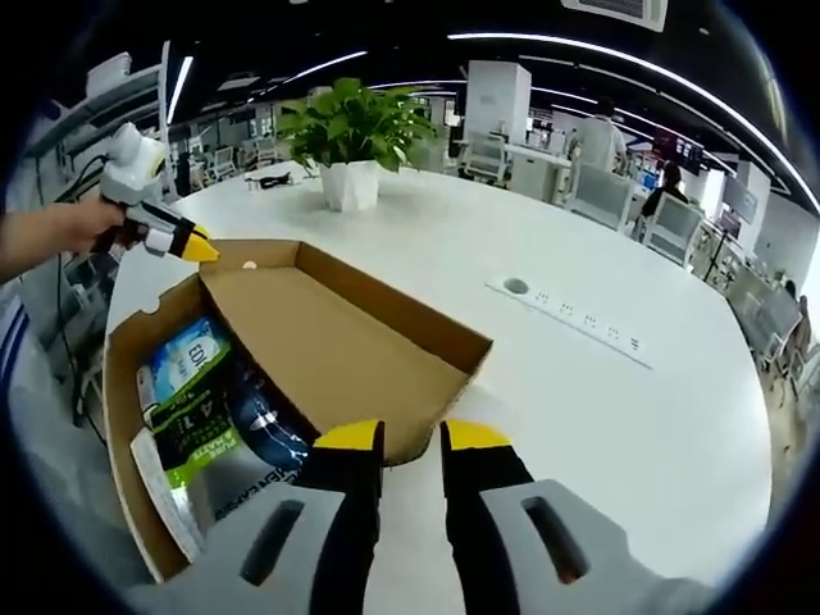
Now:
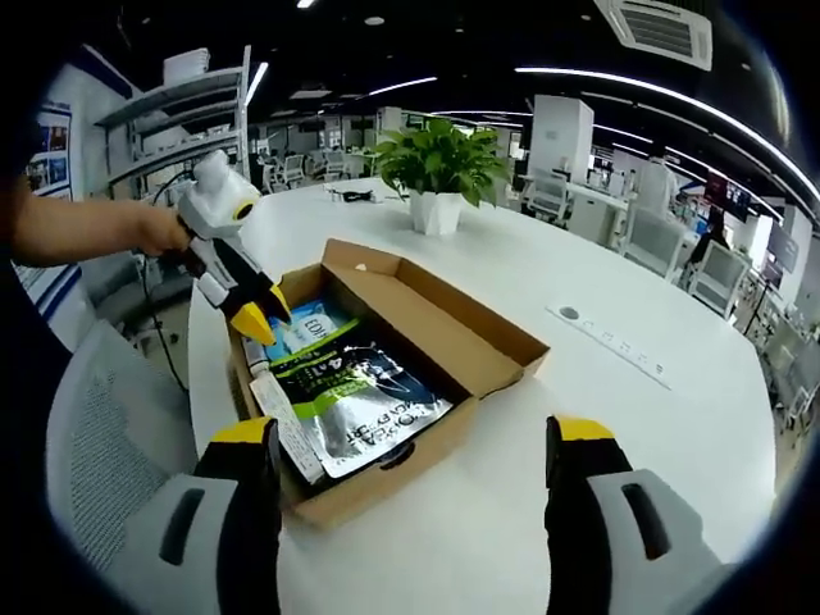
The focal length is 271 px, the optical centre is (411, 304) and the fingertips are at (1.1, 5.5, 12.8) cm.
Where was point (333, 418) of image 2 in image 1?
[205, 488]
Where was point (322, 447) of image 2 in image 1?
[195, 527]
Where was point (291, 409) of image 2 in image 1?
[165, 477]
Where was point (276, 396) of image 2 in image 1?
[150, 460]
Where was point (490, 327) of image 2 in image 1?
[415, 323]
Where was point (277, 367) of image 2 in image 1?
[157, 416]
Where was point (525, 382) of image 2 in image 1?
[469, 394]
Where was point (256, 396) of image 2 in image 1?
[136, 460]
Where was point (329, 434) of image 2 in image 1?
[201, 512]
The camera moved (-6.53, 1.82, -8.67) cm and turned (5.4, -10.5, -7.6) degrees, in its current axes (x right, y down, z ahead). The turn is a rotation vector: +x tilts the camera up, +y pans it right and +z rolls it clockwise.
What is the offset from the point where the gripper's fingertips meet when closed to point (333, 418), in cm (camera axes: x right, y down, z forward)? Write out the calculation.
Same point in image 1: (205, 488)
Lens distortion: too large to triangulate
Estimated depth ≈ 20.0 cm
Right of the camera ≈ -6.3 cm
Down from the camera ≈ 9.3 cm
Offset = (right, down, depth) - fingertips = (-6.3, 9.3, 20.0) - (1.1, 5.5, 12.8) = (-7.4, 3.8, 7.2) cm
Between the fingers? no
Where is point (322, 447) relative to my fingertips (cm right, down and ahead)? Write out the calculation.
Same point in image 1: (195, 527)
Lens distortion: too large to triangulate
Estimated depth ≈ 17.7 cm
Right of the camera ≈ -6.8 cm
Down from the camera ≈ 10.9 cm
Offset = (right, down, depth) - fingertips = (-6.8, 10.9, 17.7) - (1.1, 5.5, 12.8) = (-7.9, 5.4, 4.9) cm
Between the fingers? no
